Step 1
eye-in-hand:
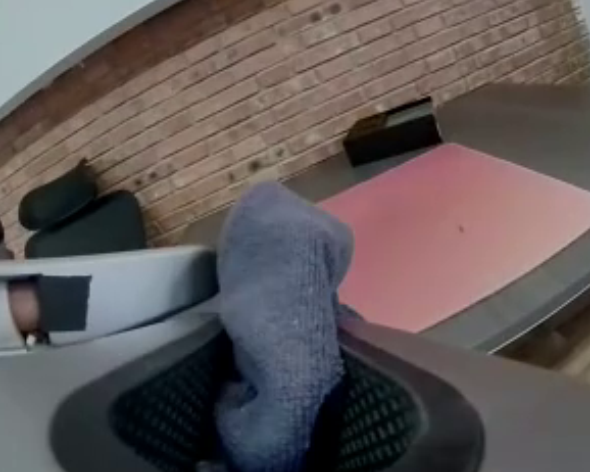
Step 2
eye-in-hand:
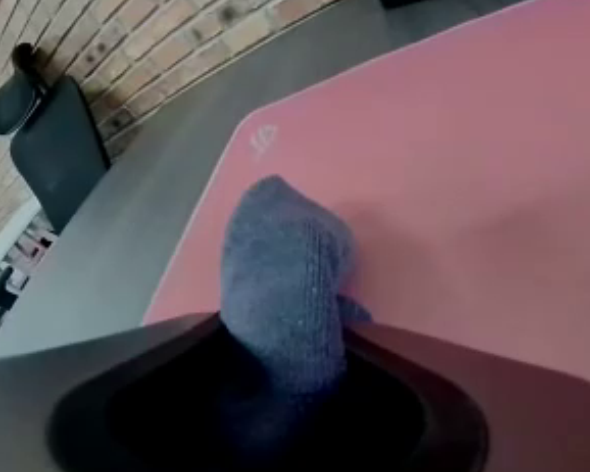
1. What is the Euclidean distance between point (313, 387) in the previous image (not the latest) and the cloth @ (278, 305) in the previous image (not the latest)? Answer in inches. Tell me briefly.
~1.0 inches
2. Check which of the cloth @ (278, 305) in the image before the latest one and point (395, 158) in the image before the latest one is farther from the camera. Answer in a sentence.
Point (395, 158) in the image before the latest one is deeper.
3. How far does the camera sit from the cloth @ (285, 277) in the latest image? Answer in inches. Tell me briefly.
About 3.6 inches.
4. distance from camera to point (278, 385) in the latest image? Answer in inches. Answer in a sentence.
Point (278, 385) in the latest image sits about 3.3 inches away.
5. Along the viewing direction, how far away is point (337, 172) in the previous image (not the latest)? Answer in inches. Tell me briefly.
Depth: 33.9 inches.
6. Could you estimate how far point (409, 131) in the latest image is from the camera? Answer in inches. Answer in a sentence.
It's roughly 6.7 inches from the lens.
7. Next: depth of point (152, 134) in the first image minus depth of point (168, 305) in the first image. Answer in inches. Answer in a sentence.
Point (152, 134) in the first image is farther by 31.4 inches.
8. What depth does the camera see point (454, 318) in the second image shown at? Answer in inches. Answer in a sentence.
Point (454, 318) in the second image shown sits about 4.2 inches away.
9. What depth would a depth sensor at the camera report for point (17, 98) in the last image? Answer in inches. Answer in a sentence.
The camera is 24.0 inches from point (17, 98) in the last image.
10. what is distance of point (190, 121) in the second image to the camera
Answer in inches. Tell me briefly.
17.2 inches or so.
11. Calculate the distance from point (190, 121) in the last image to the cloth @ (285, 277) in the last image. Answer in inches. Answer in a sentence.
I get 16.7 inches.
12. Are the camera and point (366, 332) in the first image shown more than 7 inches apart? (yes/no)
No.
